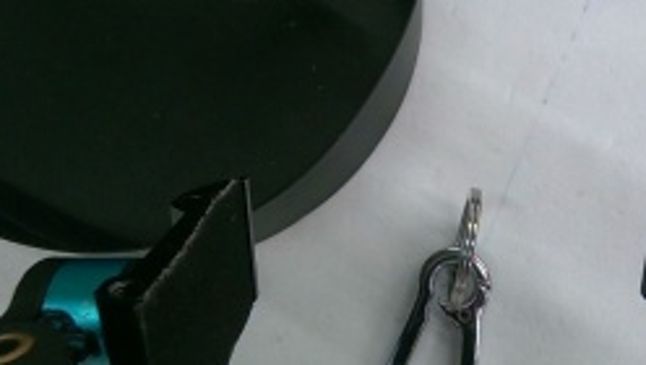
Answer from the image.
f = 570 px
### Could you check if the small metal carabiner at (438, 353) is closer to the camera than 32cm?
Yes

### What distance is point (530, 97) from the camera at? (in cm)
15.7cm

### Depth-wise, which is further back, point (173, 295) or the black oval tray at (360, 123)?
The black oval tray at (360, 123)

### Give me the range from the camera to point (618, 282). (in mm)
140mm

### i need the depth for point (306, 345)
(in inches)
5.9in

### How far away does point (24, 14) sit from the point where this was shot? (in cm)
18.9cm

